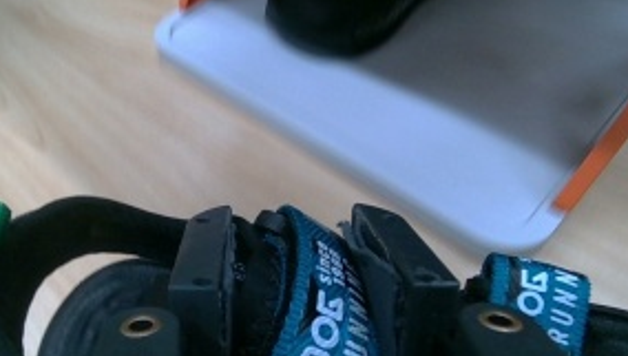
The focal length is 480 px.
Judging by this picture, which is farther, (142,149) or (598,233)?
(142,149)

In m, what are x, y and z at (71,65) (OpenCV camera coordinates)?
(-0.152, -0.071, 0.289)

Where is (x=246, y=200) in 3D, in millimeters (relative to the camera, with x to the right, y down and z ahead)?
(-32, 10, 223)

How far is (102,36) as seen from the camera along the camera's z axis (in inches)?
12.05

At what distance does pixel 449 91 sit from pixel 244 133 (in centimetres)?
10.4

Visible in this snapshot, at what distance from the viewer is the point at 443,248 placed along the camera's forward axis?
206 millimetres

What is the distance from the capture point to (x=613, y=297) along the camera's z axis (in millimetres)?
194

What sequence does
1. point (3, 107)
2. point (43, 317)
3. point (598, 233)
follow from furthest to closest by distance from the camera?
point (3, 107) > point (598, 233) > point (43, 317)

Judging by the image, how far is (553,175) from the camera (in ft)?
0.702

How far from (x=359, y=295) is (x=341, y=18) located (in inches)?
7.68

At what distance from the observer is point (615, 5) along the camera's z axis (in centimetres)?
28.9

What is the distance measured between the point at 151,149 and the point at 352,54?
4.68 inches

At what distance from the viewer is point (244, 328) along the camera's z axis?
87 millimetres

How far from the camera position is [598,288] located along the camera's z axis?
0.644ft

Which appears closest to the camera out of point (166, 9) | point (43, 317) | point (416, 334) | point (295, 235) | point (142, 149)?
point (416, 334)

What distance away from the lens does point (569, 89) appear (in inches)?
9.73

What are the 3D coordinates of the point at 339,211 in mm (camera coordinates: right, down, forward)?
(11, 15, 219)

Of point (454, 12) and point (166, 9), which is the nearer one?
point (454, 12)

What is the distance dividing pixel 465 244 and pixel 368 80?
0.328 feet

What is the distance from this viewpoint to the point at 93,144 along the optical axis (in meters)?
0.247

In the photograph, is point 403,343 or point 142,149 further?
point 142,149

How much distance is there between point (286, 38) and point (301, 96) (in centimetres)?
4.9

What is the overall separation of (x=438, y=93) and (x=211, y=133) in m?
0.116
